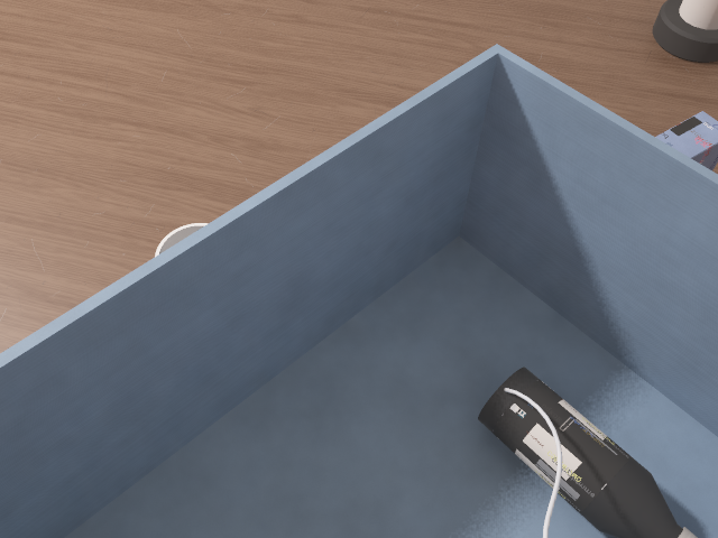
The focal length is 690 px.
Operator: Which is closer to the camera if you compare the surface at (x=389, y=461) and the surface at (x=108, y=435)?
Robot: surface at (x=108, y=435)
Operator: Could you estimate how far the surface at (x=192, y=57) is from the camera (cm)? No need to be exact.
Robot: 86
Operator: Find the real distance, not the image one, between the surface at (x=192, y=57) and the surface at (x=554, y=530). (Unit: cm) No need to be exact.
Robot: 67
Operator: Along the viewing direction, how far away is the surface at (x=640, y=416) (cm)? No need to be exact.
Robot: 58
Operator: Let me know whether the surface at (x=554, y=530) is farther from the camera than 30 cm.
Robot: yes
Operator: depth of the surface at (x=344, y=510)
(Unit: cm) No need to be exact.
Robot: 53
